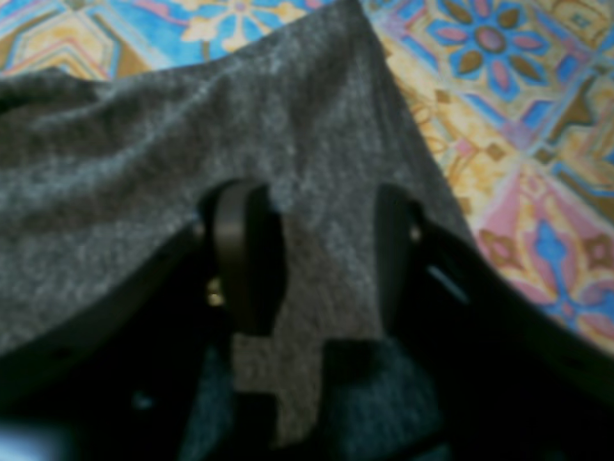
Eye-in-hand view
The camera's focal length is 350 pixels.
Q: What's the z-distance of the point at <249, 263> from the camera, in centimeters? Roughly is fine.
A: 8
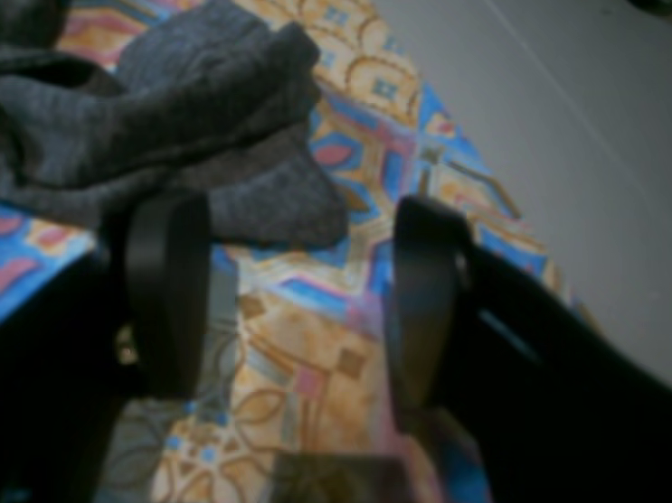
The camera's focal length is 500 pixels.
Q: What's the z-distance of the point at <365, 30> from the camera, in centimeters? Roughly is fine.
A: 20
